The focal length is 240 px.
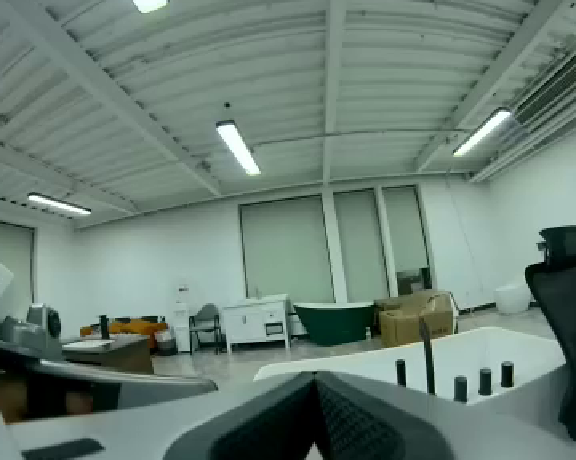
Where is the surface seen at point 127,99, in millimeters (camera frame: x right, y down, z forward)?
(-1573, -1279, 2025)

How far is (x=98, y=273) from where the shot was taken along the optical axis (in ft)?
14.724

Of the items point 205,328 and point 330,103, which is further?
point 205,328

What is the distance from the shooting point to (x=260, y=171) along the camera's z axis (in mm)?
3378

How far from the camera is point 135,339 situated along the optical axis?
4.902ft

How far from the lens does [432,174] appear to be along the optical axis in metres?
4.234

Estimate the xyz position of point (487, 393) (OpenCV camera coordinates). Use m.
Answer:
(0.664, 0.547, 0.543)

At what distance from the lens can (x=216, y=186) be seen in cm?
424.0

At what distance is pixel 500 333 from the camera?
3.389ft

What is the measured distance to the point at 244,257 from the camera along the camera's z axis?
433.9cm

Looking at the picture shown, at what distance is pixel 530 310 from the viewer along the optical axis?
260.9 centimetres

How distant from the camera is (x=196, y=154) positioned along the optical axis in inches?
130.99

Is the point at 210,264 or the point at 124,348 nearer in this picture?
the point at 124,348

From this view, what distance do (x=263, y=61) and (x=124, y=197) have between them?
3.823 meters

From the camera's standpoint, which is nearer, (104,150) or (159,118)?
(159,118)

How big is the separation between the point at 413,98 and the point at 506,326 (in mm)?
3266

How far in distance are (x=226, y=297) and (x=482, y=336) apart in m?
3.822

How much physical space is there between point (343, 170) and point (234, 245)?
94.29 inches

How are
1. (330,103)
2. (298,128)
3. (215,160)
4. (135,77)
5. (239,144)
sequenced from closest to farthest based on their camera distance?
(135,77) < (330,103) < (239,144) < (298,128) < (215,160)

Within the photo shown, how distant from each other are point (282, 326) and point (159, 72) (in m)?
3.482

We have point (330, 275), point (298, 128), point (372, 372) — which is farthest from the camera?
point (330, 275)

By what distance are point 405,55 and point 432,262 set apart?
11.204ft

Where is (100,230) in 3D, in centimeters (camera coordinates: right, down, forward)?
(-417.0, -5.1, 471.6)
